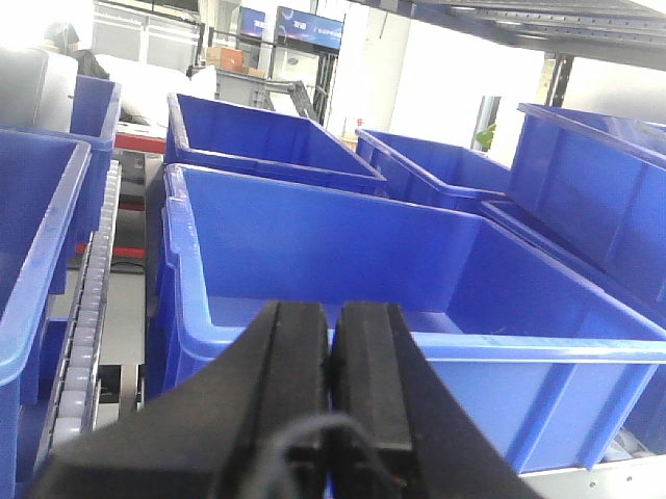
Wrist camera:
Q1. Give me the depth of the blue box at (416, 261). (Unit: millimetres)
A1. ~777 millimetres

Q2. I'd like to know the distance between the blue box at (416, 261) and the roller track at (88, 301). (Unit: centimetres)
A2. ~45.1 centimetres

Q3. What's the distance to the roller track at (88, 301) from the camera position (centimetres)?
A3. ~61.8 centimetres

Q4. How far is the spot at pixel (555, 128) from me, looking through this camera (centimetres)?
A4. ~87.1 centimetres

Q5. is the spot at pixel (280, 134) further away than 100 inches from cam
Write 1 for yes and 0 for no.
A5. 0

